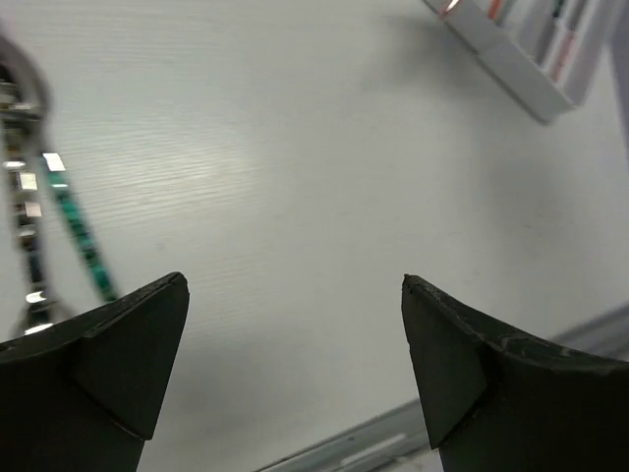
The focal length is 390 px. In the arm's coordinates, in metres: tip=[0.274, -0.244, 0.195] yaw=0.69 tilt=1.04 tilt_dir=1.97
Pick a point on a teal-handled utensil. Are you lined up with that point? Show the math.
Teal-handled utensil: at (84, 241)
Spot straight below the gripper: (201, 277)
Gap right in the image ≈ -0.086 m
Gap up in the image ≈ 0.027 m
Image right, in the arm's axes = (cos(yaw), sin(yaw)) = (cos(0.69), sin(0.69)) = (0.771, 0.637)
Image up, in the arm's axes = (-sin(yaw), cos(yaw)) = (-0.637, 0.771)
Move = gap right * image right + gap up * image up = -0.086 * (0.771, 0.637) + 0.027 * (-0.637, 0.771) = (-0.084, -0.034) m
Target = tip + move = (0.274, -0.244) + (-0.084, -0.034) = (0.190, -0.278) m
Length of the move = sqrt((-0.084)^2 + (-0.034)^2) = 0.091 m
Lined up (within 0.02 m)? 0.091 >= 0.02, so no
